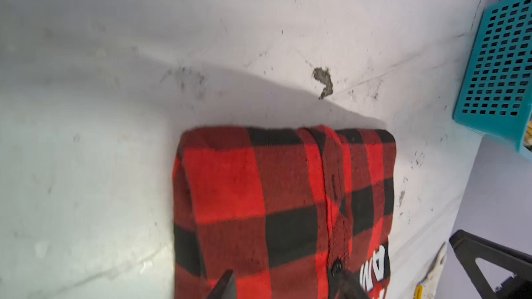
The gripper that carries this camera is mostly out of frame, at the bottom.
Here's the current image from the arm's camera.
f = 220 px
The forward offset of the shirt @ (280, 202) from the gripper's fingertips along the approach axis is 62 mm.
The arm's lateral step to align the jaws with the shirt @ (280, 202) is 7 mm to the left.
